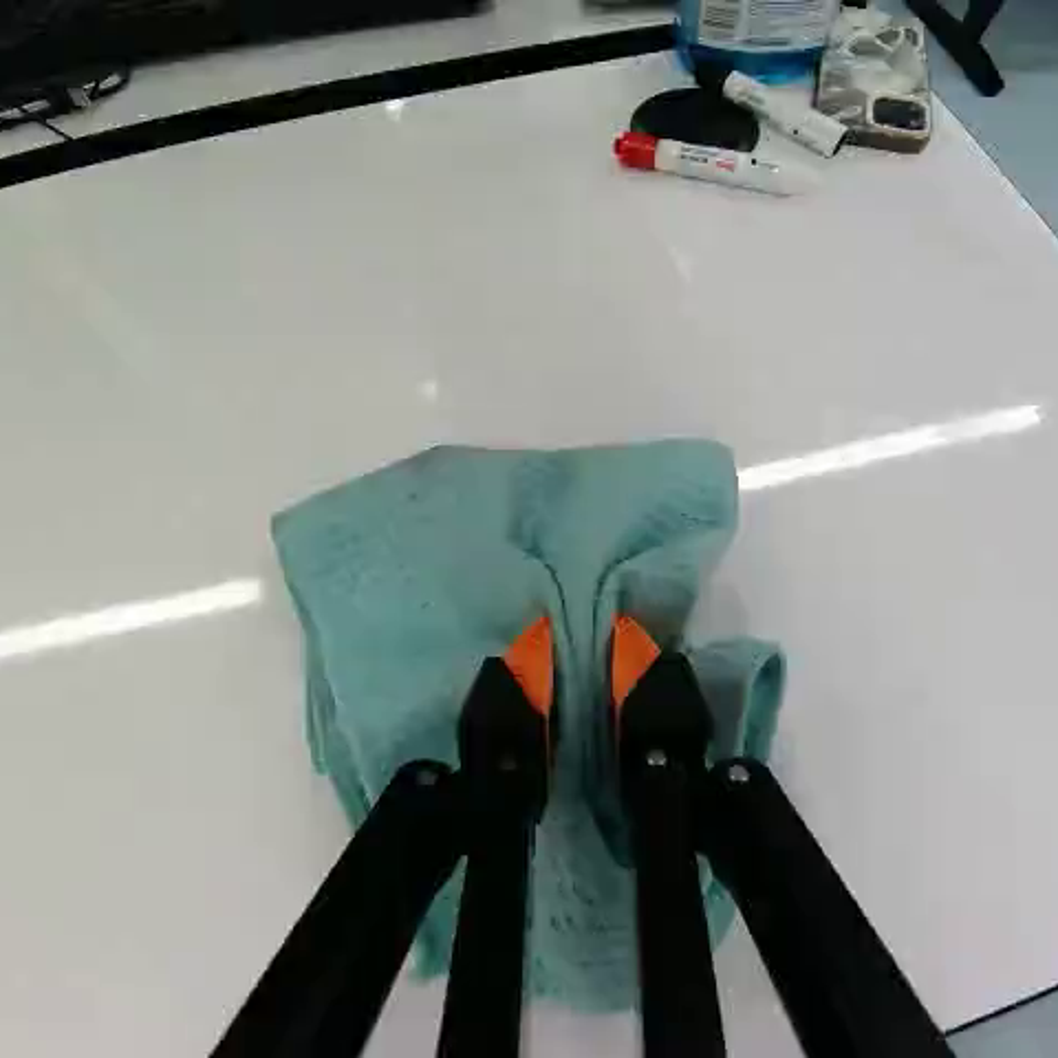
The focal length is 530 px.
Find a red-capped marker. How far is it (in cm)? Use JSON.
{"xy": [638, 153], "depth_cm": 34.2}
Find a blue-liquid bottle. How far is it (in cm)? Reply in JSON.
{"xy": [770, 42], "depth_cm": 35.4}
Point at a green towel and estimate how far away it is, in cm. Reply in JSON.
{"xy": [428, 560], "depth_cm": 21.3}
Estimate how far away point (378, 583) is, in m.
0.213
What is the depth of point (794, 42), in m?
0.356
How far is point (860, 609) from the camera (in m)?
0.242
